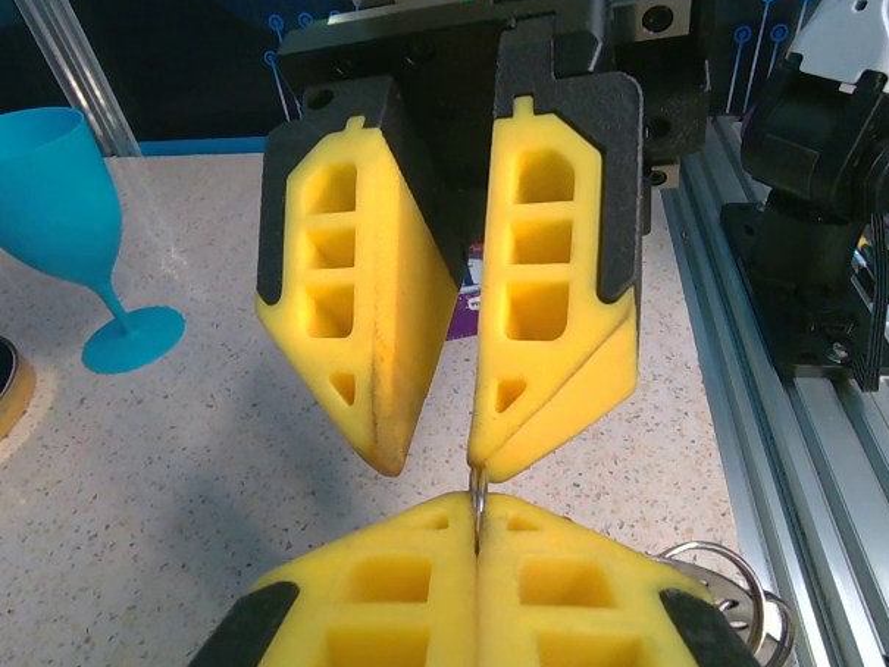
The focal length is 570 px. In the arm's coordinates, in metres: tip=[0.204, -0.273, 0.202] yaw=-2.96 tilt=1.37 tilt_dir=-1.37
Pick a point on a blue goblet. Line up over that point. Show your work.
Blue goblet: pixel (60, 207)
Where the gripper would land: below the image
Gap right in the image ≈ -0.254 m
Gap up in the image ≈ 0.246 m
Image right, in the arm's axes = (cos(yaw), sin(yaw)) = (cos(-2.96), sin(-2.96)) = (-0.984, -0.181)
Image up, in the arm's axes = (-sin(yaw), cos(yaw)) = (0.181, -0.984)
Move = gap right * image right + gap up * image up = -0.254 * (-0.984, -0.181) + 0.246 * (0.181, -0.984) = (0.294, -0.196) m
New position = tip + move = (0.204, -0.273) + (0.294, -0.196) = (0.498, -0.469) m
Distance to move = sqrt(0.294^2 + (-0.196)^2) = 0.353 m
Lined up already (within 0.02 m)? 0.353 >= 0.02, so no
